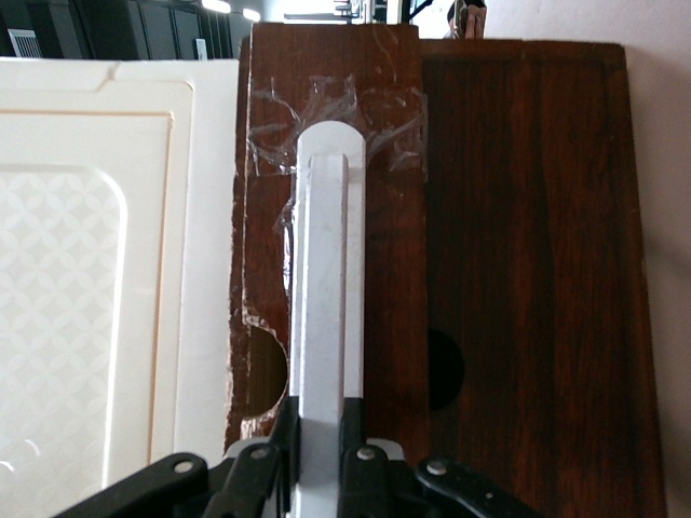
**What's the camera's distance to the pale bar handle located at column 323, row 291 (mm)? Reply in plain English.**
I'd say 145 millimetres.

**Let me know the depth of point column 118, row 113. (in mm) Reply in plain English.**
Looks like 234 millimetres.

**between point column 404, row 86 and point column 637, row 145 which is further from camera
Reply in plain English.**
Point column 637, row 145 sits farther back.

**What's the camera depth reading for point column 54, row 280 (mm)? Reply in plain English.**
Roughly 226 millimetres from the viewpoint.

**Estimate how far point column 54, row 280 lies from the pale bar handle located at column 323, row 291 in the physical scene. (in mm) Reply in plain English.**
approx 171 millimetres

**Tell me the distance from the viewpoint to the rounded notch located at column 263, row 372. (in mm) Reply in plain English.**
202 millimetres from the camera.

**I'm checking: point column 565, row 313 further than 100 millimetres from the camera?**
Yep.

